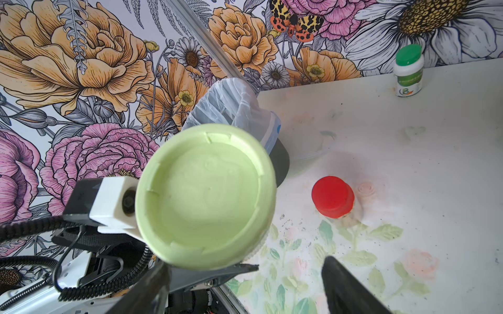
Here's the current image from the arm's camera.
I need to line up with the red lid. How far sideways?
The side-to-side move that centers the gripper on the red lid is 15.5 cm to the right.
Compute the distance along the gripper's forward axis from the finger tips to the red lid.
The along-axis distance from the fingertips to the red lid works out to 20.4 cm.
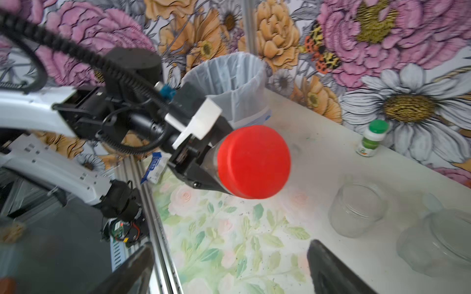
I need to line up with the red lid. How far sideways?
The side-to-side move that centers the gripper on the red lid is 1.8 cm to the right.
Compute the distance along the gripper's forward axis from the finger tips to the red lid.
The along-axis distance from the fingertips to the red lid works out to 6.0 cm.
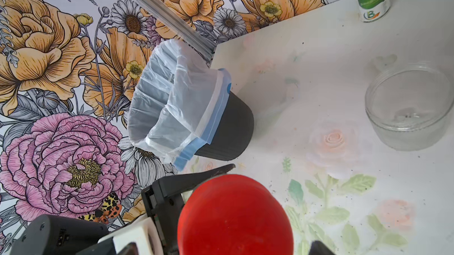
I need to line up with the red lid. How far sideways?
The side-to-side move that centers the gripper on the red lid is 0.5 cm to the right.
Compute the distance along the gripper's forward axis from the finger tips to the red lid.
The along-axis distance from the fingertips to the red lid works out to 0.8 cm.
